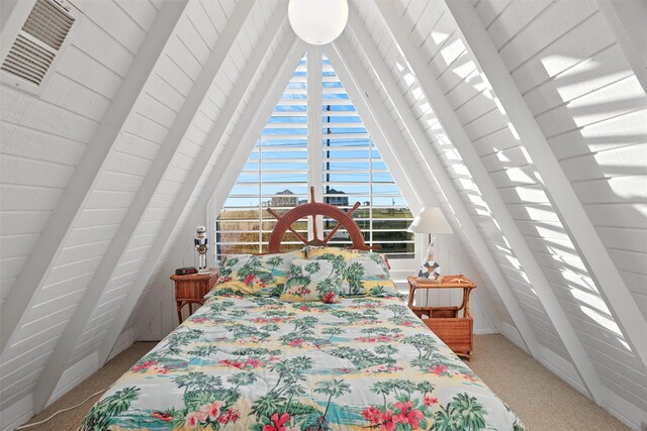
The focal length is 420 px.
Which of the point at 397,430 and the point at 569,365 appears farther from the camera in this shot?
the point at 569,365

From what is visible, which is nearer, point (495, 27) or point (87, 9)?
point (87, 9)

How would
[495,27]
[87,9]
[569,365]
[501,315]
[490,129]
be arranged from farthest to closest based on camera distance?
1. [501,315]
2. [569,365]
3. [490,129]
4. [495,27]
5. [87,9]

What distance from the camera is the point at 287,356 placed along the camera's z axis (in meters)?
1.76

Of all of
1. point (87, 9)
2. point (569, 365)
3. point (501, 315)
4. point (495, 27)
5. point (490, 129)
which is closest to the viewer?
point (87, 9)

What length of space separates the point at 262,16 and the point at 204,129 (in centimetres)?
80

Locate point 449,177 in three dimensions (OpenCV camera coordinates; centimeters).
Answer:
(87, -27, 294)

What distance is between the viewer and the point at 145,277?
9.99 ft

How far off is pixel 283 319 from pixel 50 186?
4.24 ft

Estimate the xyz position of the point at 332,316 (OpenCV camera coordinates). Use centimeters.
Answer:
(5, 57, 240)

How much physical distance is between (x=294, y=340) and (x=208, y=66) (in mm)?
1498

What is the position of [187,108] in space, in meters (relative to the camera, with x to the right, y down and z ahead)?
(-0.73, -0.58, 2.29)

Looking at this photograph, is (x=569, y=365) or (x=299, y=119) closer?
(x=569, y=365)

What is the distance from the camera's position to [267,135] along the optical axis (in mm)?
3717

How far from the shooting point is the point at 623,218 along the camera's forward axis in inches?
57.0

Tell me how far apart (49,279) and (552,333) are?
282 cm

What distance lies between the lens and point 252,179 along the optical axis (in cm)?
374

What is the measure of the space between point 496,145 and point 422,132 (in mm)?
919

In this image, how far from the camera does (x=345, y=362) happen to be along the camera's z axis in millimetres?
1694

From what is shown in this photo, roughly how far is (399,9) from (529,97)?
2.92 ft

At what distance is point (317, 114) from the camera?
3.72 metres

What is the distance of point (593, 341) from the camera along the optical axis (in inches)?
88.0

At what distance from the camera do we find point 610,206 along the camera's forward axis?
148 centimetres
